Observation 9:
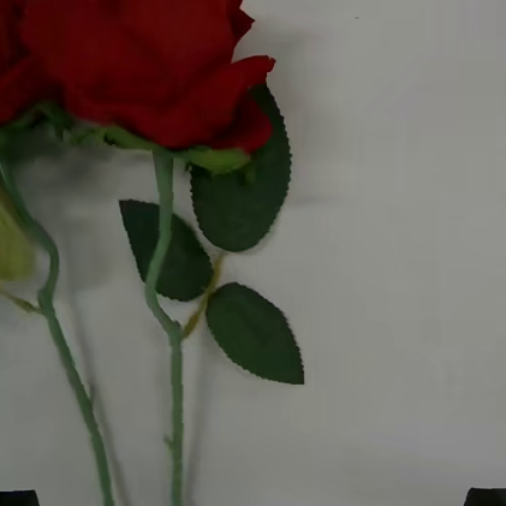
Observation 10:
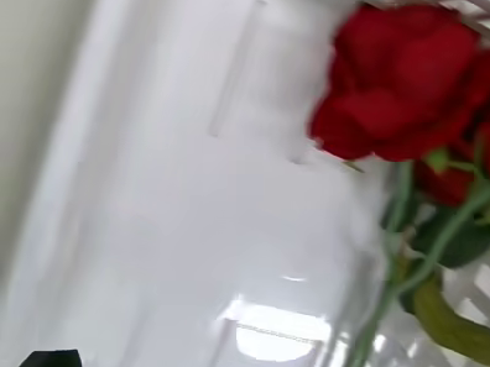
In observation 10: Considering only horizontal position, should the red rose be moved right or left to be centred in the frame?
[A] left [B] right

A

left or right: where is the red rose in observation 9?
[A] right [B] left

B

